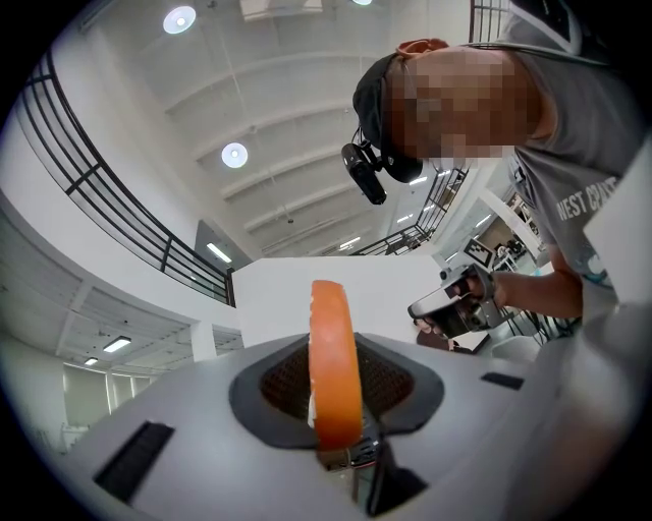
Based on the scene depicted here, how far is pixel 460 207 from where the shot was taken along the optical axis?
382.3 cm

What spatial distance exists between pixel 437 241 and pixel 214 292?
6715 mm

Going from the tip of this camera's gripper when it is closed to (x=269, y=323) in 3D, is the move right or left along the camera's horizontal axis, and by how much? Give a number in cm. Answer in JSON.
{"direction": "left", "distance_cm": 107.5}

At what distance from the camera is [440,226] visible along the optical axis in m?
4.564

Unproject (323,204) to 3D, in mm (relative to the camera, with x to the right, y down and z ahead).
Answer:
(-218, -2264, 6095)

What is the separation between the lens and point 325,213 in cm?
651.3

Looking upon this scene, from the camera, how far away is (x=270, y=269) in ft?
10.283

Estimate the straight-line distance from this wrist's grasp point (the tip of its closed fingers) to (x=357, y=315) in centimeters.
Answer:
259.2

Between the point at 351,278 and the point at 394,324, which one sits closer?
the point at 394,324

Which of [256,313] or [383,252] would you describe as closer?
[256,313]

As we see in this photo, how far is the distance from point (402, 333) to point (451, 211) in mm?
4207

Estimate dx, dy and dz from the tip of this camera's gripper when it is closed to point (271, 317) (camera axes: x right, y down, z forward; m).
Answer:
(-1.046, 1.016, 2.495)

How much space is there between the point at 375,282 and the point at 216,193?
4.947m

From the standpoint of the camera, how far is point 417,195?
7162 millimetres

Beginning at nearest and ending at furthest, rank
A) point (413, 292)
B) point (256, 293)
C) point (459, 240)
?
point (413, 292), point (256, 293), point (459, 240)

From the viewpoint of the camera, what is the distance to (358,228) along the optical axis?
322.41 inches

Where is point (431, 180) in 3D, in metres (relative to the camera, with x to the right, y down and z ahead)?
(5.272, -4.056, 6.576)

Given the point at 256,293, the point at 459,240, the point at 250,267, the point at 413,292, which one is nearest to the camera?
the point at 413,292

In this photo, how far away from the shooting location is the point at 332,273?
2946 mm

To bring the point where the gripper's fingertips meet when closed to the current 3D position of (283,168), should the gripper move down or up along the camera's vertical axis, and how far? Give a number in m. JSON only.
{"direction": "up", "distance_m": 2.956}

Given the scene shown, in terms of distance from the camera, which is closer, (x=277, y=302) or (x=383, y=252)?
(x=277, y=302)

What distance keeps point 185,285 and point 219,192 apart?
365.7 centimetres

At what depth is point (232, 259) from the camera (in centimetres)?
537.4

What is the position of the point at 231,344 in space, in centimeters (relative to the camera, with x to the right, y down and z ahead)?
(-262.9, 231.9, 346.9)

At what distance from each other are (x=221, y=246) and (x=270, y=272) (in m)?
3.242

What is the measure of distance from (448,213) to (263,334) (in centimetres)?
598.1

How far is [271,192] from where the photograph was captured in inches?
193.92
